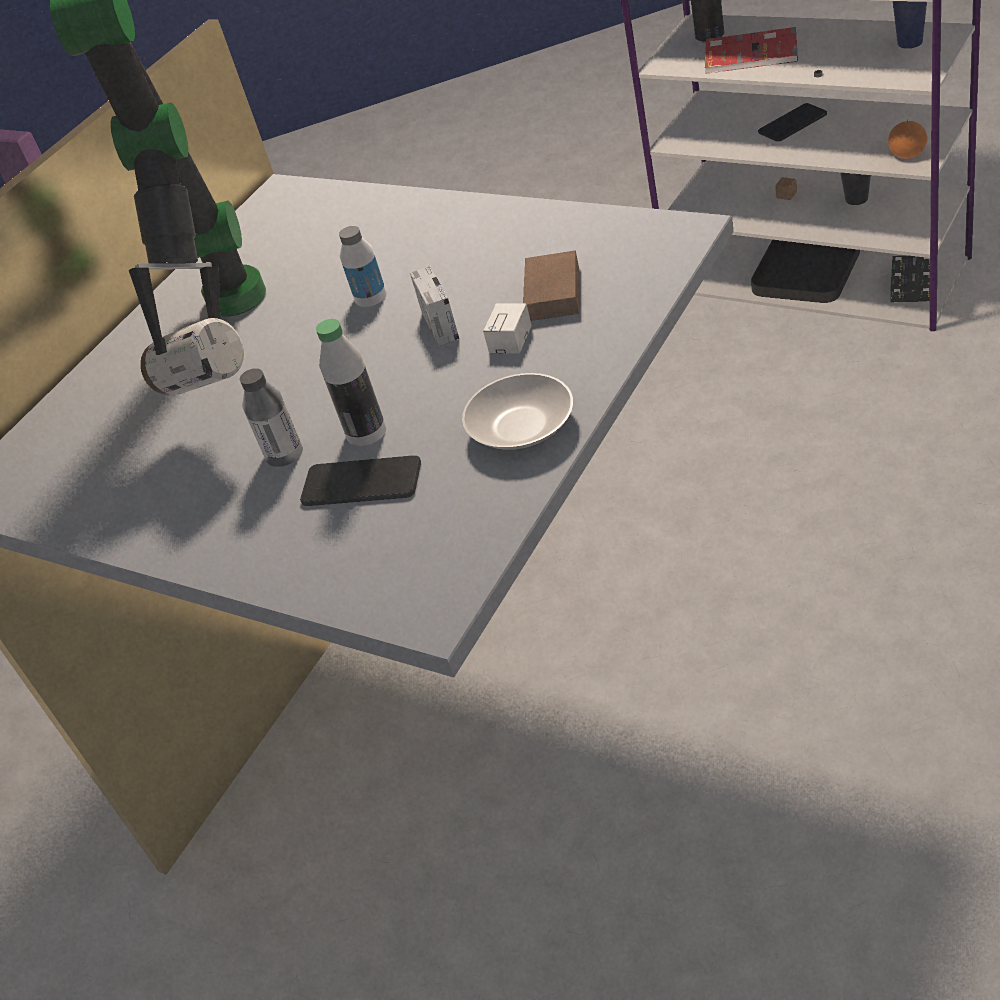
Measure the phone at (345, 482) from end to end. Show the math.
Actual span ≈ 14.7 cm
Edge pixels: (304, 486), (418, 475)
Span in the image = √((418 − 304)² + (486 − 475)²) = 115 px
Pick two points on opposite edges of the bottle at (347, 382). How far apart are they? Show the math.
Actual span ≈ 5.1 cm
Edge pixels: (328, 389), (367, 375)
Span in the image = √((367 − 328)² + (389 − 375)²) = 41 px
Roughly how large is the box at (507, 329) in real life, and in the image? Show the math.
Actual span ≈ 6.7 cm
Edge pixels: (507, 304), (507, 352)
Span in the image = 352 − 304 = 48 px
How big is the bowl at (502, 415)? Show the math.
Actual span ≈ 13.9 cm
Edge pixels: (463, 425), (572, 398)
Span in the image = √((572 − 463)² + (425 − 398)²) = 112 px
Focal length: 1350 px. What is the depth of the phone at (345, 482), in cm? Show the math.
Distance from the camera = focal length × actual span ÷ span in the image = 1350 × 14.7 ÷ 115 = 172.6 cm
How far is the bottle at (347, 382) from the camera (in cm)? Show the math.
Distance from the camera = focal length × actual span ÷ span in the image = 1350 × 5.1 ÷ 41 = 167.9 cm
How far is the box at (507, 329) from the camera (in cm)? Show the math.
Distance from the camera = focal length × actual span ÷ span in the image = 1350 × 6.7 ÷ 48 = 188.4 cm
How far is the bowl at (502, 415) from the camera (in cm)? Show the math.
Distance from the camera = focal length × actual span ÷ span in the image = 1350 × 13.9 ÷ 112 = 167.5 cm
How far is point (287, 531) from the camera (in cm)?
163.2
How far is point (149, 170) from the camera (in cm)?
169.6
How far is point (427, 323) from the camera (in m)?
1.882
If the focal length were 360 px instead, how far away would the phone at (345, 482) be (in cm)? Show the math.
Distance from the camera = focal length × actual span ÷ span in the image = 360 × 14.7 ÷ 115 = 46.0 cm
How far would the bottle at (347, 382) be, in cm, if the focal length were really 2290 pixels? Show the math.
Distance from the camera = focal length × actual span ÷ span in the image = 2290 × 5.1 ÷ 41 = 284.9 cm
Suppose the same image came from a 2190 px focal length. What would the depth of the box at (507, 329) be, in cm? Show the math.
Distance from the camera = focal length × actual span ÷ span in the image = 2190 × 6.7 ÷ 48 = 305.7 cm
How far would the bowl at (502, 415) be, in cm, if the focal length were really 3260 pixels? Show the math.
Distance from the camera = focal length × actual span ÷ span in the image = 3260 × 13.9 ÷ 112 = 404.6 cm
